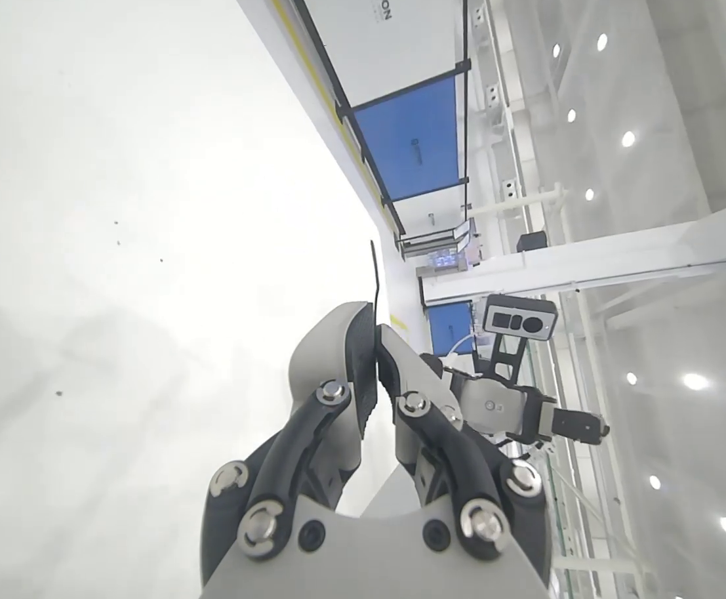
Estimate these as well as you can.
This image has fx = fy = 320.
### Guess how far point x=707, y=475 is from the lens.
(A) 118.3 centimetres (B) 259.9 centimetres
B

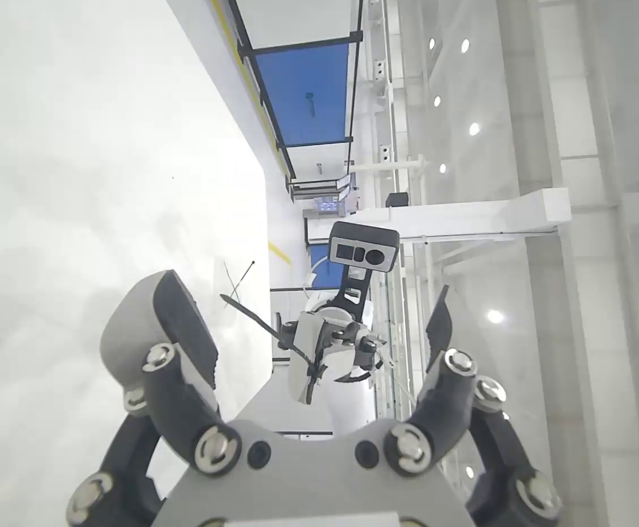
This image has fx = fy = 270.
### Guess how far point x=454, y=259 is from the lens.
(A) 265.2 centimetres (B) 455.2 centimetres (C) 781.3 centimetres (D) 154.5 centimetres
B

